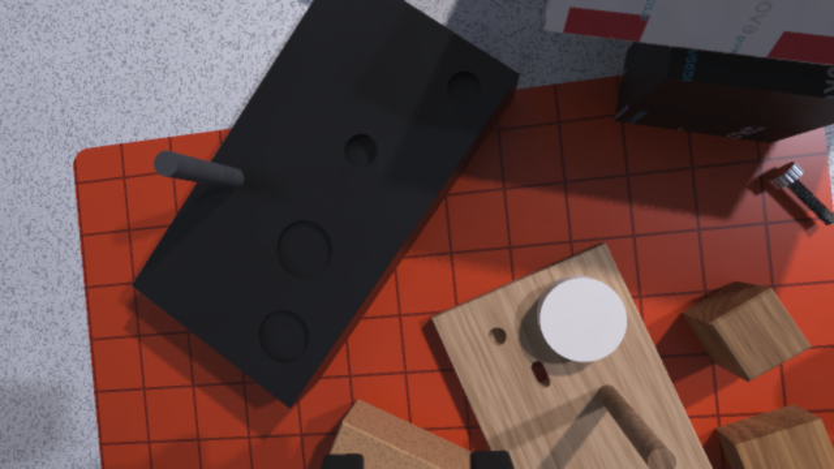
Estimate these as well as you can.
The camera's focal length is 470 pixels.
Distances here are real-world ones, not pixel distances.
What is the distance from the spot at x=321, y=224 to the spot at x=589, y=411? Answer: 5.6 inches
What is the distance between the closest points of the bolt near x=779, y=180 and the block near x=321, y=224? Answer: 4.5 inches
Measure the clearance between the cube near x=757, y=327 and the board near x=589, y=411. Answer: 0.7 inches
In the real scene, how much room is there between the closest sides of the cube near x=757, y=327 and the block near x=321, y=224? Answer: 4.6 inches
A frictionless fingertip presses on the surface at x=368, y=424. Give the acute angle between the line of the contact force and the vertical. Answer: 90 deg
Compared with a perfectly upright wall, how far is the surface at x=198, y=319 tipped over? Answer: 90 deg
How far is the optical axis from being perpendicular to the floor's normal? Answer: 83 deg
